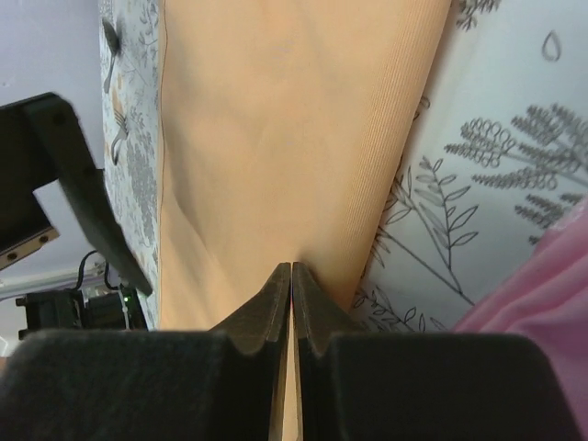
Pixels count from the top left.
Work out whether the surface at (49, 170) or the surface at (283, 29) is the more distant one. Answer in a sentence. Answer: In terms of distance to the camera, between the surface at (49, 170) and the surface at (283, 29) the larger belongs to the surface at (49, 170).
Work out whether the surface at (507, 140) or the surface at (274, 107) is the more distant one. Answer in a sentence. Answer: In terms of distance to the camera, between the surface at (507, 140) and the surface at (274, 107) the larger belongs to the surface at (274, 107).
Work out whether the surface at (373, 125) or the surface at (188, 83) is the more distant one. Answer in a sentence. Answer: In terms of distance to the camera, between the surface at (373, 125) and the surface at (188, 83) the larger belongs to the surface at (188, 83).
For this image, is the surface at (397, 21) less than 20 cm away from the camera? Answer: Yes
